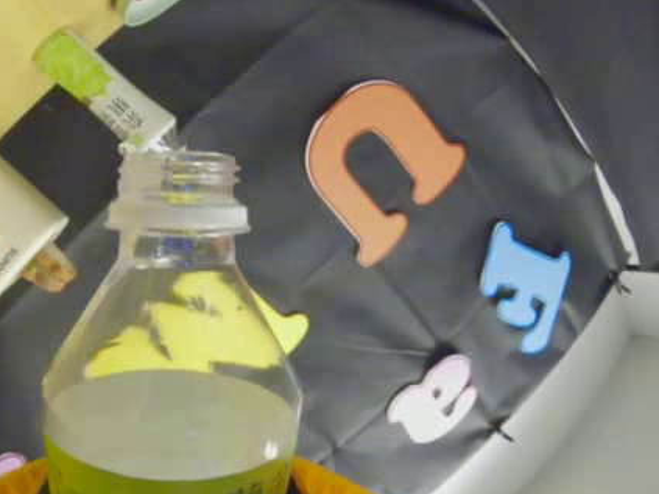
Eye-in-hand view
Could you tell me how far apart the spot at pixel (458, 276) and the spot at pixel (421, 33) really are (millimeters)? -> ~554 mm
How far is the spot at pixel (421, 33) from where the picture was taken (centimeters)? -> Maybe 85.3 cm.
